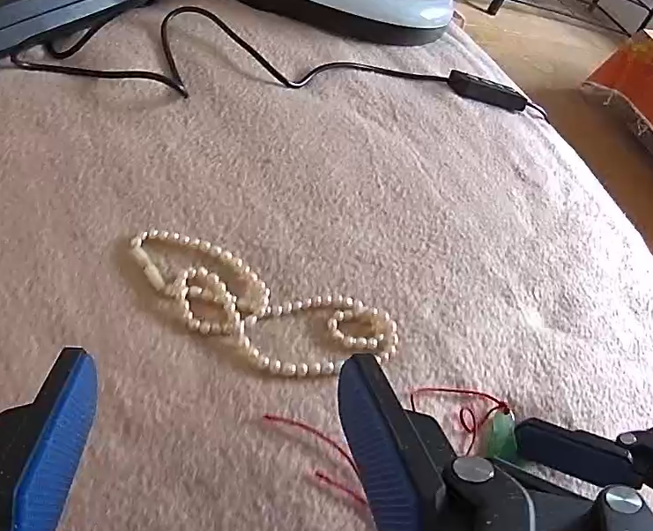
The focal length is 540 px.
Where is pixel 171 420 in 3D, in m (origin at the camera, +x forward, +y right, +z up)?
(0.156, -0.045, -0.047)

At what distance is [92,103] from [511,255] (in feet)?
0.715

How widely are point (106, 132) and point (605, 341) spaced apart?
27.1 centimetres

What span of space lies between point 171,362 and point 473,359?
123mm

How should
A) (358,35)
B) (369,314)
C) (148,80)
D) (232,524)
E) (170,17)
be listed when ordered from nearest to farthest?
(232,524)
(369,314)
(148,80)
(170,17)
(358,35)

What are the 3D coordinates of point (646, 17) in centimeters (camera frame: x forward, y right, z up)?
(246.6, 189.7, 130.6)

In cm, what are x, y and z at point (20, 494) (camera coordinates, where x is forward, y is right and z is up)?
(6.6, -4.3, -3.5)

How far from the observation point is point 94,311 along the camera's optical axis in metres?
0.164

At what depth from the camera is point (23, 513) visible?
0.064m

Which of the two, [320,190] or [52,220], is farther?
[320,190]

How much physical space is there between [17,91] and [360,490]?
8.35 inches

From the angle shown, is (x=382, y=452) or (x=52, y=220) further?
(x=52, y=220)

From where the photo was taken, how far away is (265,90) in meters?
0.270

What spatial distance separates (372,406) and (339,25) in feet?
0.958

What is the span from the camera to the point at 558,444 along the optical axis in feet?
0.632

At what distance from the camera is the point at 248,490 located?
0.153 m

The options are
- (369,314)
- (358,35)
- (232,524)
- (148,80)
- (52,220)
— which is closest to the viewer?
(232,524)

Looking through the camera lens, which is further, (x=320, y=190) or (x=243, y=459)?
(x=320, y=190)

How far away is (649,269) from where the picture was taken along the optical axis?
339mm

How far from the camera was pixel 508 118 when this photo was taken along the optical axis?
1.211ft

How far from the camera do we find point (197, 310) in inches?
7.15

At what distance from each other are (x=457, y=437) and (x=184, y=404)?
0.102m

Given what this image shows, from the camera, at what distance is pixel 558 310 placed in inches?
10.51
